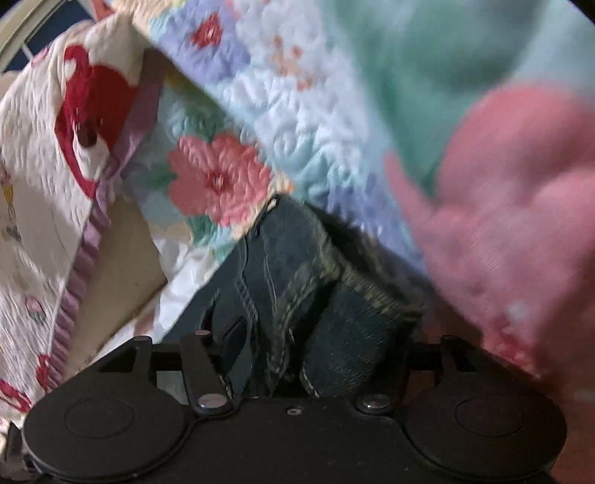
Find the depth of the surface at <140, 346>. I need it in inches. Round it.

3 in

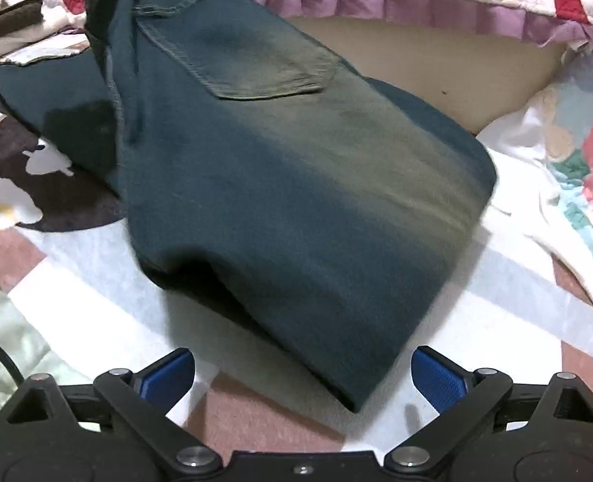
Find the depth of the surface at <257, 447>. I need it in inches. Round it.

6 in

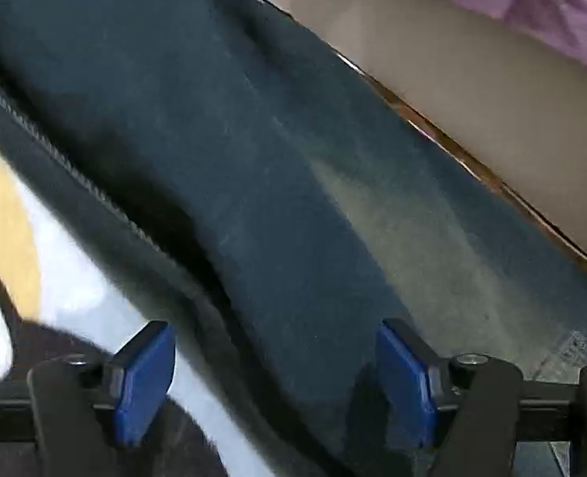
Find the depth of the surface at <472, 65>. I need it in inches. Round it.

15 in

